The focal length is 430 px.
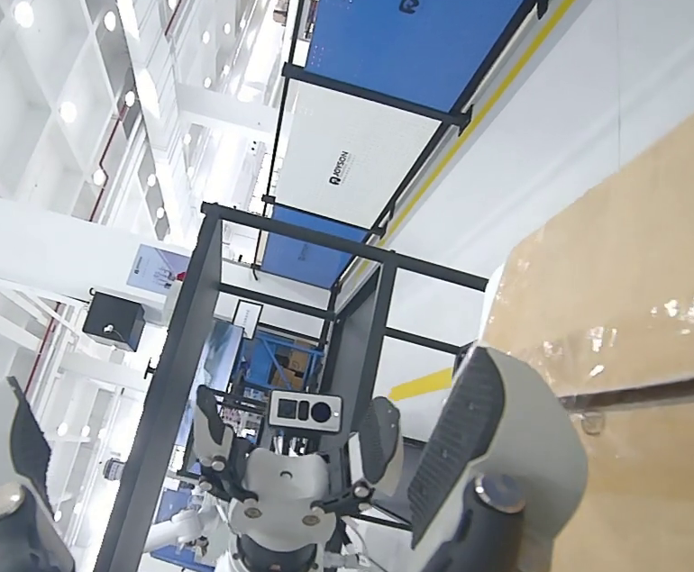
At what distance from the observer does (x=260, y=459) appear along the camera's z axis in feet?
0.922

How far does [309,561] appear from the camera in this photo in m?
0.294

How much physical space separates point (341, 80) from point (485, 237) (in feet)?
3.940

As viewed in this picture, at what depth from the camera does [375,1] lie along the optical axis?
2.215 meters

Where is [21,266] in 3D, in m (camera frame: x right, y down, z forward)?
(-2.732, -0.162, 3.269)

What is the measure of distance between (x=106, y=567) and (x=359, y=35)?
2.484 metres

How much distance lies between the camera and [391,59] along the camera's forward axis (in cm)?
246.2

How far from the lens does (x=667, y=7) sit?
1499 mm

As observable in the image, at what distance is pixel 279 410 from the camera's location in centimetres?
36.3

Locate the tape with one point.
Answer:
(687, 324)

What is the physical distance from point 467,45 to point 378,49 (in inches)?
17.34

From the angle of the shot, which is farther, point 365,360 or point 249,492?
point 365,360

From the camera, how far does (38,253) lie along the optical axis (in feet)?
10.884

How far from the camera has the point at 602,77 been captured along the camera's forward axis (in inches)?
67.67

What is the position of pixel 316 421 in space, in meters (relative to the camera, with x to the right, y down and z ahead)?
(-0.025, 0.117, 0.357)

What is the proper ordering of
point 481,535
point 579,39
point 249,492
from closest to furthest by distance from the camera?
point 481,535, point 249,492, point 579,39

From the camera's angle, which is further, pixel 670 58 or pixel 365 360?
pixel 670 58

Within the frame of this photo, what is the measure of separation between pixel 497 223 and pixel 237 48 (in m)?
5.617
